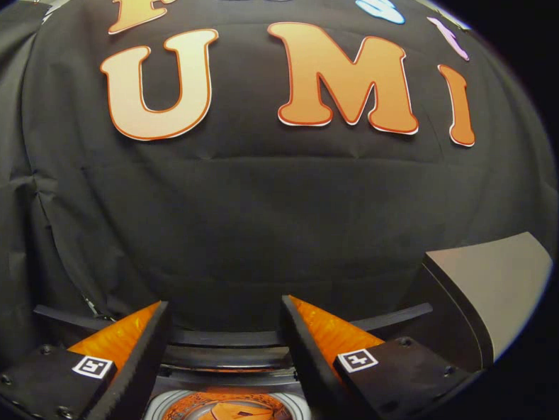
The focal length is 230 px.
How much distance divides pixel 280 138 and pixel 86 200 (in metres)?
0.570

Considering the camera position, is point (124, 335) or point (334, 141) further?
point (334, 141)

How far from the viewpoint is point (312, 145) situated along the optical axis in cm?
48.1

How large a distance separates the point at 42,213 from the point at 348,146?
0.823m

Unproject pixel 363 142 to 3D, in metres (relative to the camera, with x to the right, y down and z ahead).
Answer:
(0.204, -0.176, 0.487)

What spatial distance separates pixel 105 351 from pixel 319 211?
51.8cm

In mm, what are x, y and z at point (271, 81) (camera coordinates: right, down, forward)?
(2, -313, 419)

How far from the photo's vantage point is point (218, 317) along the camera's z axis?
2.163 ft

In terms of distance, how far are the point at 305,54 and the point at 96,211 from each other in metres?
0.739

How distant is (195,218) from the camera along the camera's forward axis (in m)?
0.531

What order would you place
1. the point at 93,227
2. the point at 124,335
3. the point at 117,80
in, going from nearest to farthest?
the point at 124,335 < the point at 117,80 < the point at 93,227

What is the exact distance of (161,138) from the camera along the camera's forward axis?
0.448 meters

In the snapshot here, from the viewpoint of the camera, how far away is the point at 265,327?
686 millimetres

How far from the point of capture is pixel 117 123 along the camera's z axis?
0.420 m

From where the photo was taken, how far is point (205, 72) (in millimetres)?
395

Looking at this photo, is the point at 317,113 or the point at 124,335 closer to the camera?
the point at 124,335

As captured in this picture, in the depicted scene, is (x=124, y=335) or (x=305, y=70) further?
(x=305, y=70)

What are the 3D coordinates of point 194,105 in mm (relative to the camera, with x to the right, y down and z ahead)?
(-172, -265, 425)

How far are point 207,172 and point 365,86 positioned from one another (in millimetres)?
449

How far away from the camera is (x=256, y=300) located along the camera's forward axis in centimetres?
63.3

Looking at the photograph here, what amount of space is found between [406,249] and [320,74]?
582 mm

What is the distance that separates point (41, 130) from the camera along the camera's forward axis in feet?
1.077

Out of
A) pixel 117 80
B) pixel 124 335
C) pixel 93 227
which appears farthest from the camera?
pixel 93 227
